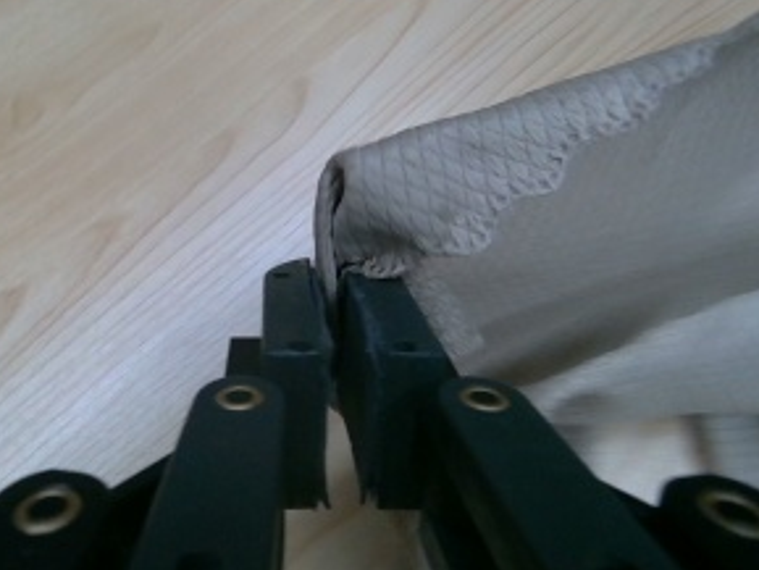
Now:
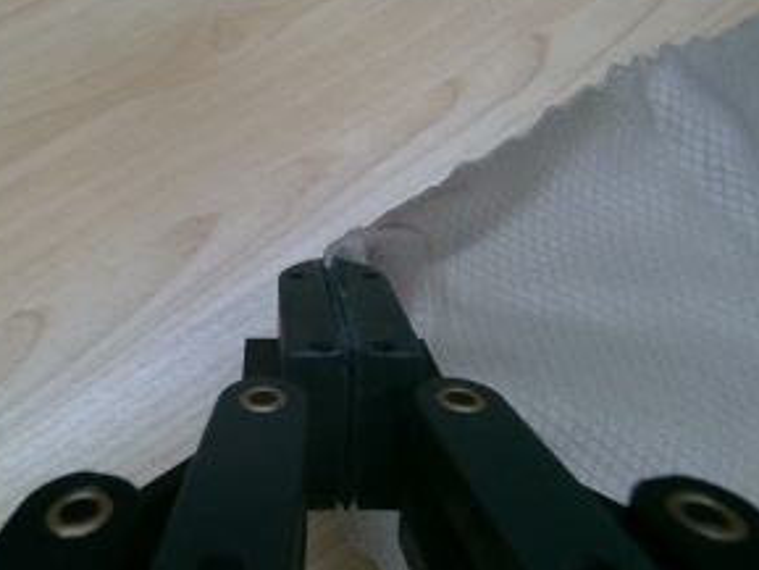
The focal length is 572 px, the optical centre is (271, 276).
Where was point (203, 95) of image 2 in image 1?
[7, 174]
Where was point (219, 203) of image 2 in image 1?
[26, 274]
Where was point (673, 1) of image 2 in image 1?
[410, 36]
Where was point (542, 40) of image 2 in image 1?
[301, 85]
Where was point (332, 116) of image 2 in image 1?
[122, 179]
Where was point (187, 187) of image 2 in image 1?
out of view
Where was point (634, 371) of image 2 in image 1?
hidden
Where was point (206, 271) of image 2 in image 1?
[17, 339]
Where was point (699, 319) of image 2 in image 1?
hidden
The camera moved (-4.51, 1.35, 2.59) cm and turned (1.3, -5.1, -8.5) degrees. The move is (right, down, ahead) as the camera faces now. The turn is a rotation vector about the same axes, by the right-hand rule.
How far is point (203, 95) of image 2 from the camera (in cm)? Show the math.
Match in image 1: (7, 174)
Lens distortion: small
Without the rotation = (7, 174) rotated by (-1.3, 5.1, 8.5) degrees = (83, 158)
Parallax in x = 83 − 203 = -120 px
Pixels from centre = 83 − 271 = -188 px
Depth = (focal length × move right − pixels from centre × move ahead) ÷ parallax = (572 × (-4.51) − (-188) × 2.59) ÷ (-120) = (-2579.72 − (-486.92)) ÷ (-120) = -2092.8 ÷ (-120) = 17.4 cm
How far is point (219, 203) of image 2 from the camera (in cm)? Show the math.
Match in image 1: (26, 274)
Lens distortion: small
Without the rotation = (26, 274) rotated by (-1.3, 5.1, 8.5) degrees = (86, 255)
Parallax in x = 86 − 219 = -133 px
Pixels from centre = 86 − 271 = -185 px
Depth = (focal length × move right − pixels from centre × move ahead) ÷ parallax = (572 × (-4.51) − (-185) × 2.59) ÷ (-133) = (-2579.72 − (-479.15)) ÷ (-133) = -2100.57 ÷ (-133) = 15.8 cm
